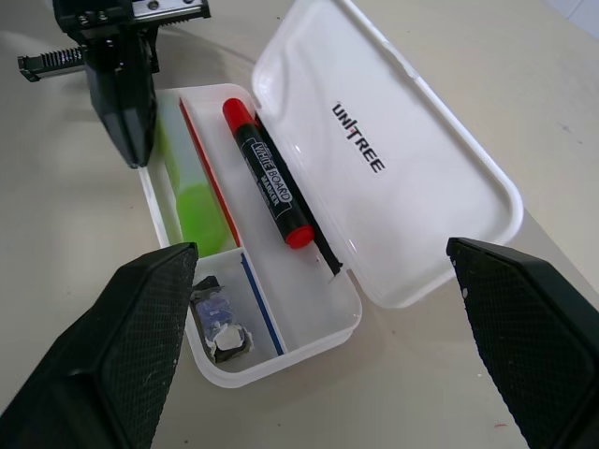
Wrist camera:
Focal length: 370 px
Operator: Which is nearer to the camera, would you say: the red marker at (266, 173) or the small dark block at (222, 323)? Answer in a sentence.
Robot: Looking at the red marker at (266, 173) and the small dark block at (222, 323), what sits nearer the lens is the small dark block.
Operator: How far is the small dark block at (222, 323) located from the red marker at (266, 173)? A rough figure will do. Answer in a sentence.
Robot: Measured in 3D, the distance from the small dark block at (222, 323) to the red marker at (266, 173) is 4 in.
